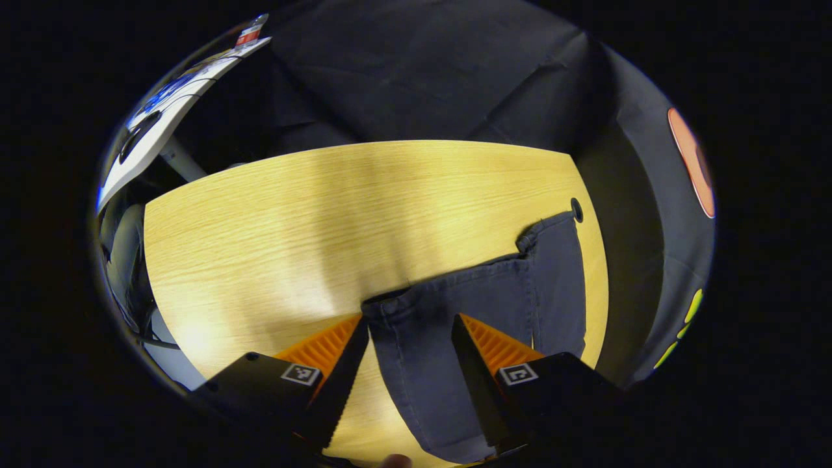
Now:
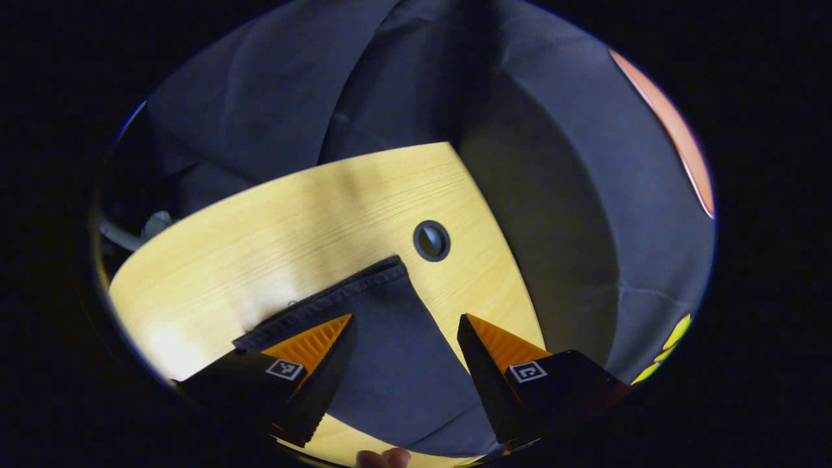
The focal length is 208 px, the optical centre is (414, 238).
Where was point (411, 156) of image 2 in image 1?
[557, 160]
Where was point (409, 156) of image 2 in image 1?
[556, 160]
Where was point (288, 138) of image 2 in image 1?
[434, 120]
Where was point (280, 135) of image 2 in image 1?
[428, 115]
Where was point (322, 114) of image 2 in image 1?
[474, 109]
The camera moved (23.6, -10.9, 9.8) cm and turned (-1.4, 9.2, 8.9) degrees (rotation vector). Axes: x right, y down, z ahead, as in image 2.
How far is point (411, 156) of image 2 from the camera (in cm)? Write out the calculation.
Same point in image 1: (557, 160)
Lens distortion: too large to triangulate
Depth ≈ 31.0 cm
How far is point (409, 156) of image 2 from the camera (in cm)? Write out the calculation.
Same point in image 1: (556, 160)
Lens distortion: too large to triangulate
Depth ≈ 30.8 cm
